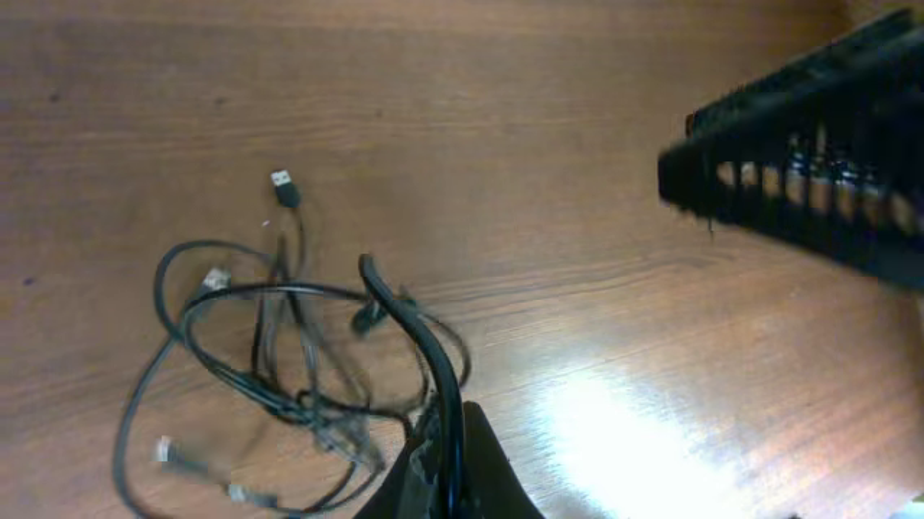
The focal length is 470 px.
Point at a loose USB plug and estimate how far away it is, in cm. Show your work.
Pixel: (283, 186)
Endpoints: (279, 170), (291, 207)
Apparent size = sqrt((291 - 279)^2 + (207 - 170)^2) = 39 px
Actual size ≈ 3.0 cm
Distance = focal length * actual size / apparent size = 470 * 3.0 / 39 = 36.2 cm
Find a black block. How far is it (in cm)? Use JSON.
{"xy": [809, 159], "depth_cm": 18.7}
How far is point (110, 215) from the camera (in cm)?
32.5
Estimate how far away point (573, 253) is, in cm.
47.0
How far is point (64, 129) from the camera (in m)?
0.320
